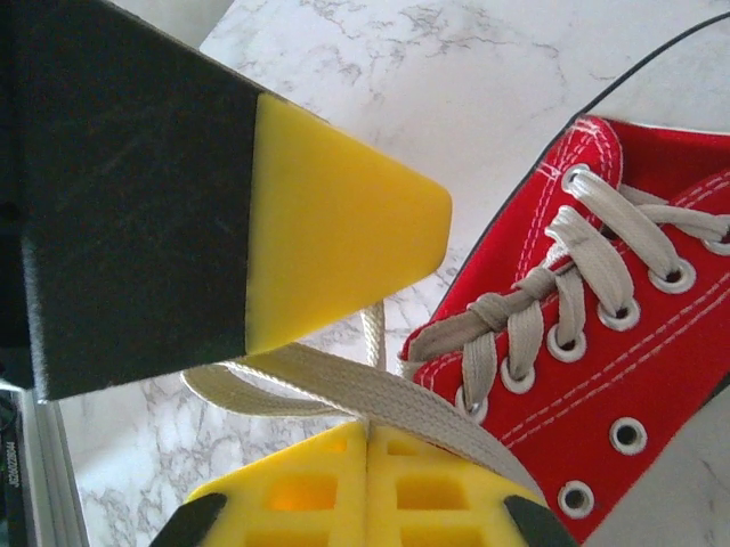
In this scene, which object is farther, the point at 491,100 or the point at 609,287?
the point at 491,100

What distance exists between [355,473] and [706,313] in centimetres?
9.2

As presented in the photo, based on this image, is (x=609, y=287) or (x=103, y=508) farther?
(x=103, y=508)

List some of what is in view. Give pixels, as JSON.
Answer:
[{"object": "flat white lace", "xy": [342, 382]}]

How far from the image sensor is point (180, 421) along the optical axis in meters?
0.249

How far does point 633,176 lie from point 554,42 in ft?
0.399

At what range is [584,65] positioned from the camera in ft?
0.658

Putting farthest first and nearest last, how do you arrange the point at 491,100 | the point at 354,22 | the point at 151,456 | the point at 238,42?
1. the point at 238,42
2. the point at 354,22
3. the point at 151,456
4. the point at 491,100

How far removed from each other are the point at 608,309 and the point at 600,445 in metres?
0.032

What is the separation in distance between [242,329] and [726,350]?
11.0cm

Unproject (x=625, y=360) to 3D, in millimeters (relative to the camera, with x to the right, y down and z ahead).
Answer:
(62, 20, 106)

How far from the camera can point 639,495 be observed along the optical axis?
0.128m

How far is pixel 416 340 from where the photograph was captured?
111 millimetres

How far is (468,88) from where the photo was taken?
0.235 m

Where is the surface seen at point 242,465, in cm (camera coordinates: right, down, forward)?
(-5.8, 8.9, 21.2)

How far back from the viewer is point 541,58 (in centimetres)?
21.6

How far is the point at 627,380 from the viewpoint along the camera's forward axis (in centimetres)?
10.5

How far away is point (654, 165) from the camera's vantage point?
12.6 cm
